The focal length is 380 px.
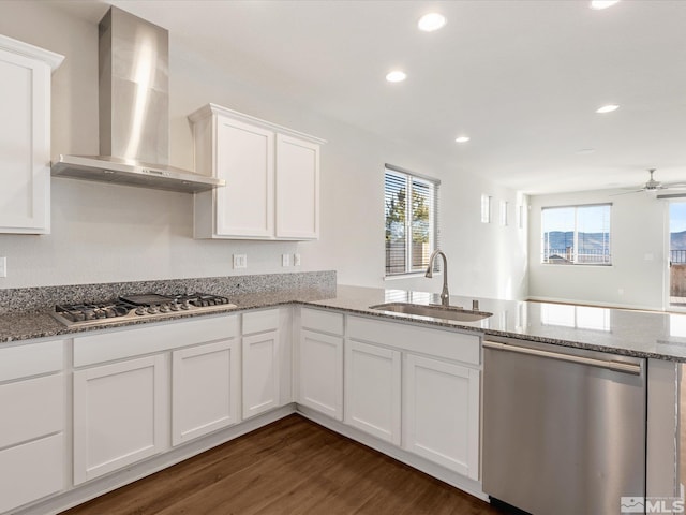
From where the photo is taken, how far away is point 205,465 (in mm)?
2232

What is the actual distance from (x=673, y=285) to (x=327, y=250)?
8.25 m

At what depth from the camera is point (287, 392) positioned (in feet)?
9.13

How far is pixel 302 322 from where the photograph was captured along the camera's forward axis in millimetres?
2768

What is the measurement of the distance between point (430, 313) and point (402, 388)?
62 cm

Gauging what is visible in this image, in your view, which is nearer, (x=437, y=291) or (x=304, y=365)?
(x=304, y=365)

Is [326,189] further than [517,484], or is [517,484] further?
[326,189]

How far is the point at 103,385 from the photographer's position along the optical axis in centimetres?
188

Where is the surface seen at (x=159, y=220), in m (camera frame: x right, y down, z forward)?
(-1.28, -0.26, 2.63)

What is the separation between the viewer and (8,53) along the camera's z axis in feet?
5.89

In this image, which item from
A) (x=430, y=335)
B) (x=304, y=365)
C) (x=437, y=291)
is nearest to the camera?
(x=430, y=335)

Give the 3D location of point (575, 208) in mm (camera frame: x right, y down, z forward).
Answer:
(5438, -1143, 8859)

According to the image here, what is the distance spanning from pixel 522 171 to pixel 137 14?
603cm

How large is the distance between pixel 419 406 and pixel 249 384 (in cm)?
113

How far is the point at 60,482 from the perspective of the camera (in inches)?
69.0

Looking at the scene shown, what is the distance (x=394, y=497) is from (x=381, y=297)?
4.42 feet

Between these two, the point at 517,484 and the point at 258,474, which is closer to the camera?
the point at 517,484

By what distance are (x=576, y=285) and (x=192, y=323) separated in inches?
364

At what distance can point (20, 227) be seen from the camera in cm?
185

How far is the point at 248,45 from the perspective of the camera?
2.57 meters

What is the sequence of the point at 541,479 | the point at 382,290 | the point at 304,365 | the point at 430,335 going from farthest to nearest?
the point at 382,290
the point at 304,365
the point at 430,335
the point at 541,479

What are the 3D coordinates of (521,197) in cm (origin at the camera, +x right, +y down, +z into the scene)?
(416, -139, 880)

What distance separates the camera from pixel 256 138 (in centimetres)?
287
